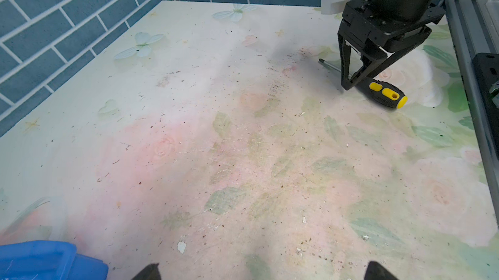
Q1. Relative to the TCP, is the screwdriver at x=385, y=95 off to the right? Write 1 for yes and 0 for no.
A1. 1

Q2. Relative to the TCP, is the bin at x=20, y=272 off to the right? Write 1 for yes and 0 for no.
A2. 0

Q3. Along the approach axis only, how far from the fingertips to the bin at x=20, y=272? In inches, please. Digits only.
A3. 3.1

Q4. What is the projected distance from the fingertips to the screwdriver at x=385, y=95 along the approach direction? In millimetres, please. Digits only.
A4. 227

